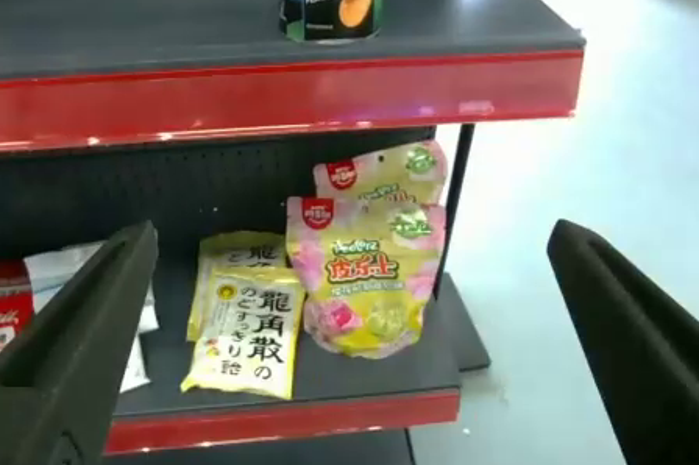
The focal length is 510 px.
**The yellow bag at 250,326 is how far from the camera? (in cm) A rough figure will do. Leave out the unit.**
64

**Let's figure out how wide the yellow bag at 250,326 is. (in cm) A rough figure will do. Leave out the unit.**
12

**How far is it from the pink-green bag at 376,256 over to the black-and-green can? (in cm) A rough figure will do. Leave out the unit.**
31

